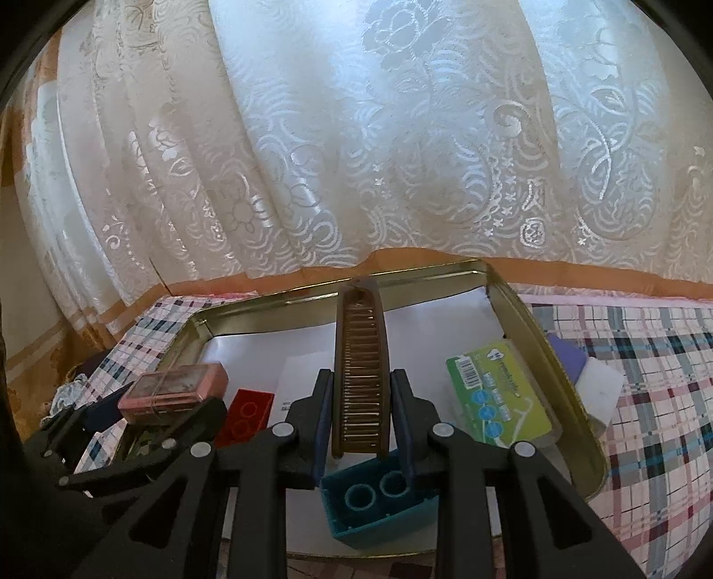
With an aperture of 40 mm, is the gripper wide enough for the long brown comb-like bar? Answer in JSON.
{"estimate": true}
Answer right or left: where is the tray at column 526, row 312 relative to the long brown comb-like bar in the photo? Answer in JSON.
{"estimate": "right"}
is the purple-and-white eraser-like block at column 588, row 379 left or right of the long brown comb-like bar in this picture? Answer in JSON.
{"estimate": "right"}
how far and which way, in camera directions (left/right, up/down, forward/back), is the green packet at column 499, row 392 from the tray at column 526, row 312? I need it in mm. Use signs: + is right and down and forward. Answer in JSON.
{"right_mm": -31, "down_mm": 45, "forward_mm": -22}
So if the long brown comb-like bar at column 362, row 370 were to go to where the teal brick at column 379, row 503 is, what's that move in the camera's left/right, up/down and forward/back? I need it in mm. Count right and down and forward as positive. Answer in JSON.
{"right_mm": 7, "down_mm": 54, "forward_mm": -27}
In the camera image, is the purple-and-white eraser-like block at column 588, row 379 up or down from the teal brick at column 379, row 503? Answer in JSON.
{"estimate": "up"}
